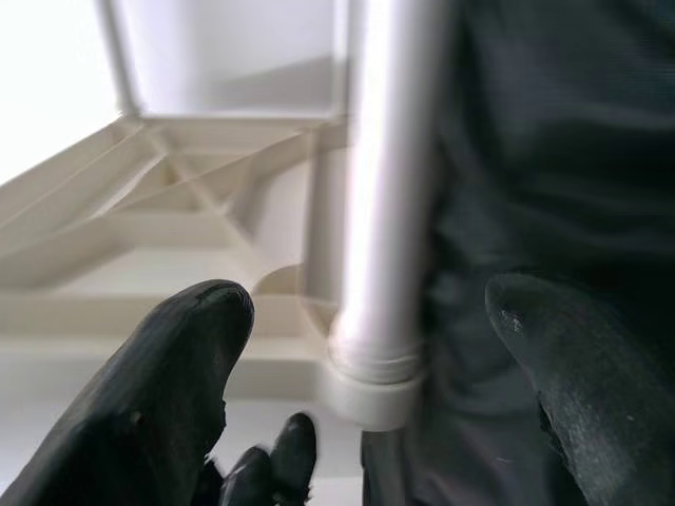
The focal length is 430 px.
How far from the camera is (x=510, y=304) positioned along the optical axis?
91 mm

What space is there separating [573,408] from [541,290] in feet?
0.074

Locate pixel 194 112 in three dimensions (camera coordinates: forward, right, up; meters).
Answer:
(0.805, -0.268, 0.252)

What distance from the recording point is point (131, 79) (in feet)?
2.545

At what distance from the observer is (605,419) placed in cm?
6.4

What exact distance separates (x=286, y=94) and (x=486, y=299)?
2.466ft

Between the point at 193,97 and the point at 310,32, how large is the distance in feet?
0.807

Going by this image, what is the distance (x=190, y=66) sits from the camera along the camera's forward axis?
0.771m

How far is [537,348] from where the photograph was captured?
8.2cm

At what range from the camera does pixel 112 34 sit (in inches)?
28.98

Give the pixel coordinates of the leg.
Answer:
(391, 211)

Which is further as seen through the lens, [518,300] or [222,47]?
[222,47]

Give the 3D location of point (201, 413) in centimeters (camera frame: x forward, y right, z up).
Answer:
(7.1, -2.2, -2.8)

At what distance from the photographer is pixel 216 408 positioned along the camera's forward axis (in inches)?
3.05

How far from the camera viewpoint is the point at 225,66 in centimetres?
77.2

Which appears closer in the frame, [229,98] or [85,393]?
[85,393]

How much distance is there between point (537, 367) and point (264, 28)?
793 mm

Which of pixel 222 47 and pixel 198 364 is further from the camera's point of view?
pixel 222 47
